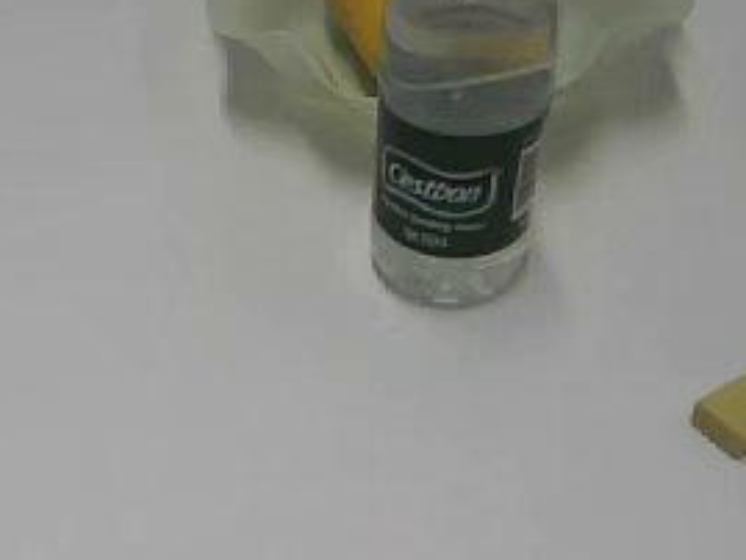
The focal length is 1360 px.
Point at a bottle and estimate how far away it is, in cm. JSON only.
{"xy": [467, 79], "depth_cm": 43.8}
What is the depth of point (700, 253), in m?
0.52
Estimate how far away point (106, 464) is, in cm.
45.8
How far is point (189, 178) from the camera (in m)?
0.56
